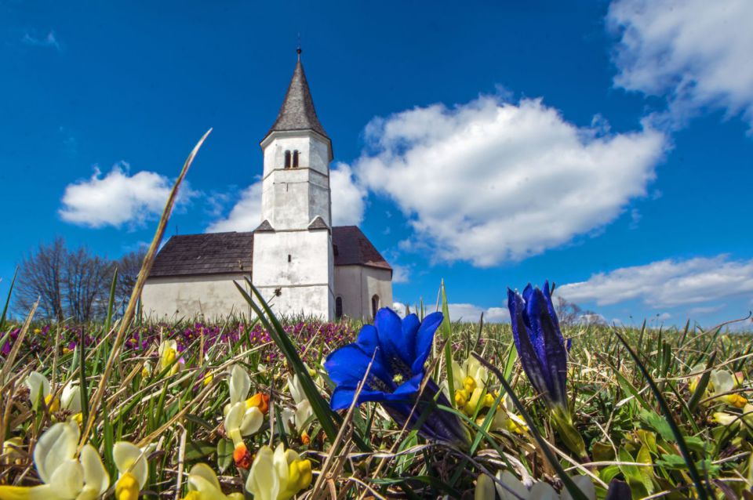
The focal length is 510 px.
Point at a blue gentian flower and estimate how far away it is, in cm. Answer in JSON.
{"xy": [394, 373], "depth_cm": 19.6}
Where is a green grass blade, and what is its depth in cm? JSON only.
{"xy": [292, 361], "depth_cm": 18.7}
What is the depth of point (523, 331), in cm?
19.7
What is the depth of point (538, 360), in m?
0.198
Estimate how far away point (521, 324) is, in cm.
19.6
